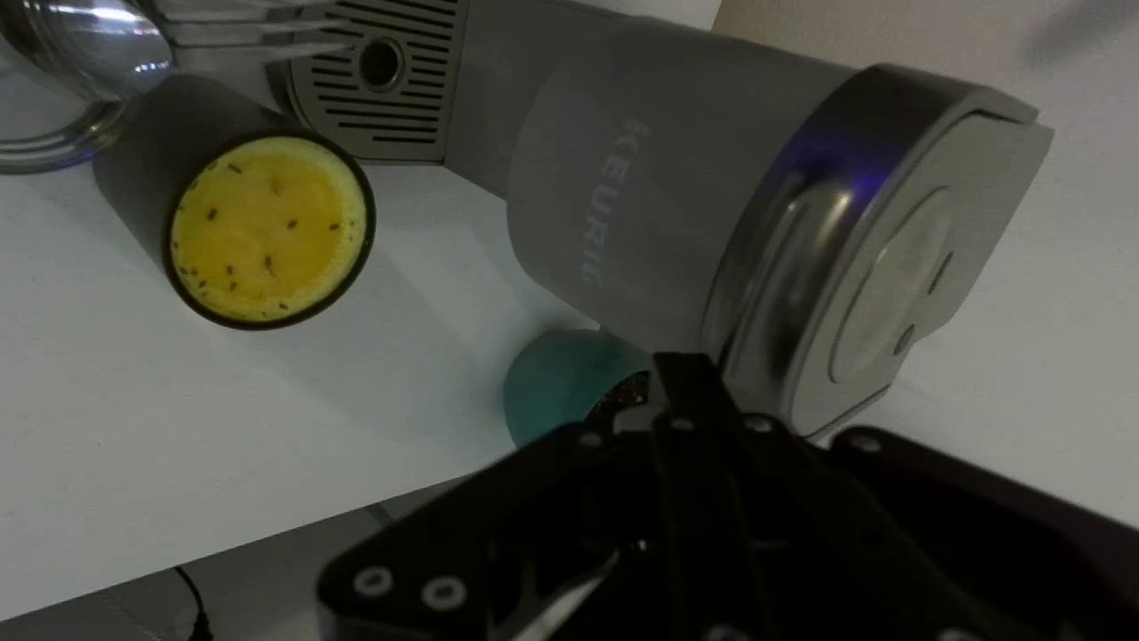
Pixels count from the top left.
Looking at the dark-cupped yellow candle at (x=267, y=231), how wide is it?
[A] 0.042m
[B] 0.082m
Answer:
[B] 0.082m
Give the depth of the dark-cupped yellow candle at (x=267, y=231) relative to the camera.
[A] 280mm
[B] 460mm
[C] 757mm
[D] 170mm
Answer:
[A] 280mm
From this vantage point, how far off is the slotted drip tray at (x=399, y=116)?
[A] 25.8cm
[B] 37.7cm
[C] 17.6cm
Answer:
[B] 37.7cm
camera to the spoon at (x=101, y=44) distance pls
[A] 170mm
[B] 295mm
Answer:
[A] 170mm
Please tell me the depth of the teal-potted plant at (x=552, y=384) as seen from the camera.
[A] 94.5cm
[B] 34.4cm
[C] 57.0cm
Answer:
[C] 57.0cm
